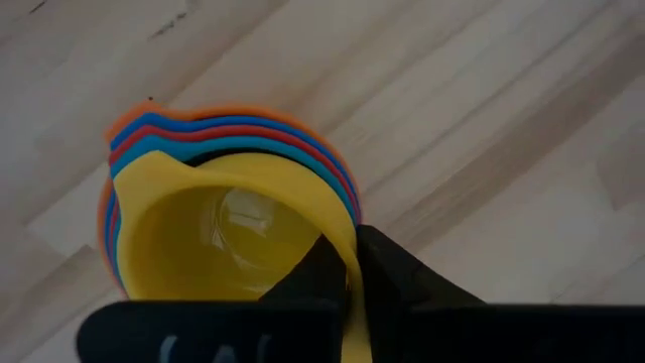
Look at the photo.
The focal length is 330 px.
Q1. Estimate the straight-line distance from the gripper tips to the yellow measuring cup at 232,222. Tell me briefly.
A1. The distance separating the yellow measuring cup at 232,222 from the fingertips is 0.050m.

